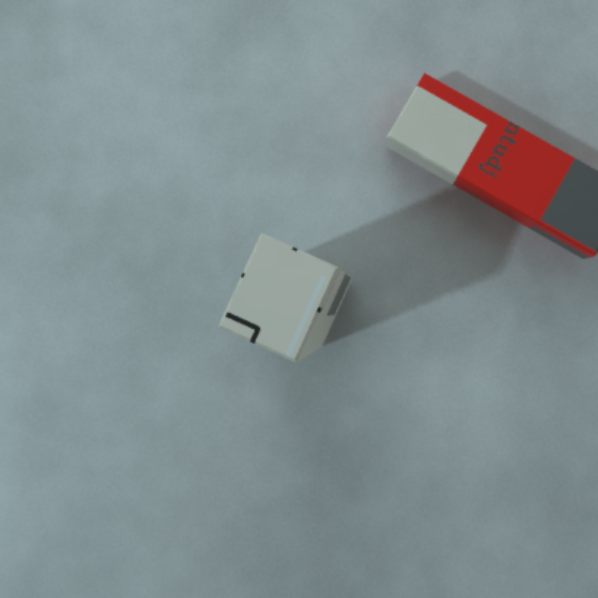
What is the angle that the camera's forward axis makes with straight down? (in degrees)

About 5°

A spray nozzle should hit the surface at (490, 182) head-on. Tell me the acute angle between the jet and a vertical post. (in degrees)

About 0°

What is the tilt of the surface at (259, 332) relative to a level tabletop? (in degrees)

About 1°

